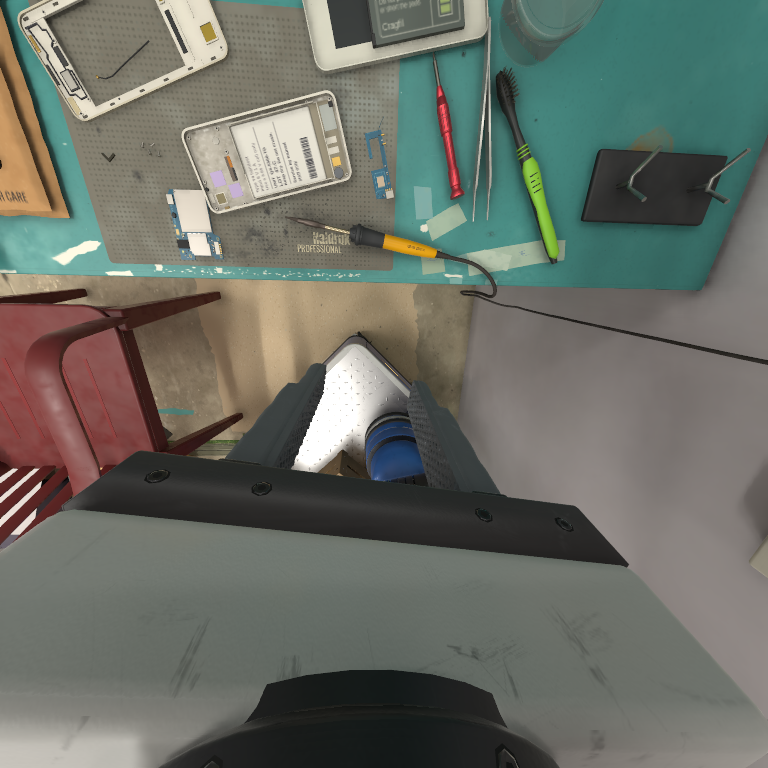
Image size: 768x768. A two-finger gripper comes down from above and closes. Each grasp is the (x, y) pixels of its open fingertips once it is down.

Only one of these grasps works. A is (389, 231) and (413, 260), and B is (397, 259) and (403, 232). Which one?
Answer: B

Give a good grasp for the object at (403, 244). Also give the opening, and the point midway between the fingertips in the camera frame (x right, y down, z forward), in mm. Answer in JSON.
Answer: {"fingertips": [[399, 264], [408, 229]], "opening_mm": 36, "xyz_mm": [22, -149, 294]}

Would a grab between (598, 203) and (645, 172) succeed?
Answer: Yes

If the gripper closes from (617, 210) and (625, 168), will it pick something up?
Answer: No

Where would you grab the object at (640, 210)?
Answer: [[635, 235], [665, 138]]

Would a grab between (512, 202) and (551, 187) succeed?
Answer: Yes

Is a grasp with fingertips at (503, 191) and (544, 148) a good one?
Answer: Yes

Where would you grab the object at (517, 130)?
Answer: [[511, 189], [544, 169]]

